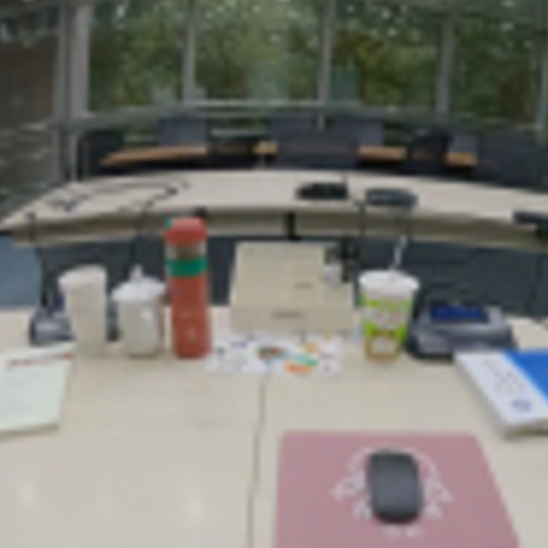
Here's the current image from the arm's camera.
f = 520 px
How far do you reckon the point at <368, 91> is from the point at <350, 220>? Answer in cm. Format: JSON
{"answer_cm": 393}
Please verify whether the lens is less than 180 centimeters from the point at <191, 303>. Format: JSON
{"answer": true}
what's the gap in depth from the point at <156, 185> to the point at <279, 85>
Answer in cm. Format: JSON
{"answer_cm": 290}
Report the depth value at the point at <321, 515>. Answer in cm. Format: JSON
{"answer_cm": 50}
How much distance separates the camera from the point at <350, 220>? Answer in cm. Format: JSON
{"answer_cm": 194}
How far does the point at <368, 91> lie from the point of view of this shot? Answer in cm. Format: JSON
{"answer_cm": 536}
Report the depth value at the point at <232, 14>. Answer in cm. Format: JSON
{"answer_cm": 501}
